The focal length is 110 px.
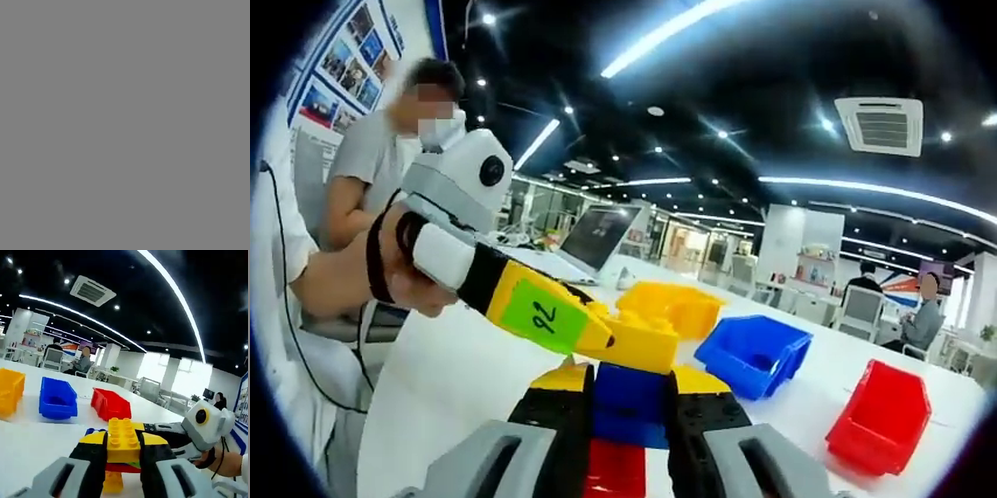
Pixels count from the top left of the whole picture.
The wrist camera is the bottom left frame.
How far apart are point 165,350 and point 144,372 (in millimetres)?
1558

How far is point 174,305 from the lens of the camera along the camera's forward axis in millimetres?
1978

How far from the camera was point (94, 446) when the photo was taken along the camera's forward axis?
72 millimetres

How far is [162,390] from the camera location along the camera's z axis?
4.649m

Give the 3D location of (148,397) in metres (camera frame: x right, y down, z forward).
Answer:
(0.522, 0.491, 2.230)

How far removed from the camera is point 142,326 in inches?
142.38

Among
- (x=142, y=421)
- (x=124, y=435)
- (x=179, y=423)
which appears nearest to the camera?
(x=124, y=435)

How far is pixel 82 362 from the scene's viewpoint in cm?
248.4

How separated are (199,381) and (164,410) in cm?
409.6

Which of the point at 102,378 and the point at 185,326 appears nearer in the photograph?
the point at 185,326

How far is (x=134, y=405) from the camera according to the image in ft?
2.262

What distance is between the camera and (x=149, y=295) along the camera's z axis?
1962mm

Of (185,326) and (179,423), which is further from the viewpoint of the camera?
(185,326)

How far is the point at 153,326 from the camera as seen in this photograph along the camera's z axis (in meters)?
3.387

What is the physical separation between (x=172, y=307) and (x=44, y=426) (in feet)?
9.579

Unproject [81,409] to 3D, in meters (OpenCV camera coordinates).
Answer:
(-0.162, 0.134, 0.375)

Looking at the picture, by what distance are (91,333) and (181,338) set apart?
4.256 meters

